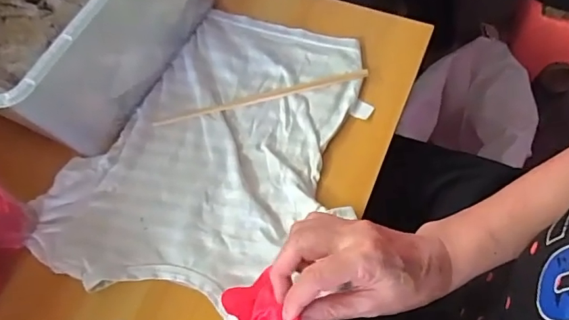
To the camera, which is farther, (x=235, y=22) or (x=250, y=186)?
(x=235, y=22)

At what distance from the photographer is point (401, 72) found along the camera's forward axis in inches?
20.38

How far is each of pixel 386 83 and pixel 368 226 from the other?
0.730ft

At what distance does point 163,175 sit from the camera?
1.620 feet

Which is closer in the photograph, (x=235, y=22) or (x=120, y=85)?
(x=120, y=85)

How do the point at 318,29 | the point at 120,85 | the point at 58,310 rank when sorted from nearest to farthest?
the point at 58,310 → the point at 120,85 → the point at 318,29

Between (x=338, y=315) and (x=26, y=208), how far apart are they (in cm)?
32.6

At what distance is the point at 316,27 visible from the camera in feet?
1.83

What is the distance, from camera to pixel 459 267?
0.35 metres

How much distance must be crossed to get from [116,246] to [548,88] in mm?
947

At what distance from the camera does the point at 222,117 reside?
20.26 inches

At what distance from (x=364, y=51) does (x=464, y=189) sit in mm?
184

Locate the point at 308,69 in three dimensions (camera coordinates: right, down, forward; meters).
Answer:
(0.029, -0.095, 0.532)

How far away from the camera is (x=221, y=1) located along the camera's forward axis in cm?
57.8

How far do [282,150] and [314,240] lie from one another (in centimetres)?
16.5

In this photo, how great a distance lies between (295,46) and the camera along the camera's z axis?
1.814 ft

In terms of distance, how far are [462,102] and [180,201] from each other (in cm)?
59.5

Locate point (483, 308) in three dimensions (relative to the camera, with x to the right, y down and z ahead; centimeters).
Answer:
(16.9, 12.5, 38.0)

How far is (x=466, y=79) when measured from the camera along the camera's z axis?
86.0cm

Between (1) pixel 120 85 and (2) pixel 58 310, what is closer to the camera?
(2) pixel 58 310

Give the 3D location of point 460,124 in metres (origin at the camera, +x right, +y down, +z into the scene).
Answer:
(0.327, -0.064, 0.869)

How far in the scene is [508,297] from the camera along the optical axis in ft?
1.09

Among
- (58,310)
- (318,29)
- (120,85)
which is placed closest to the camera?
(58,310)
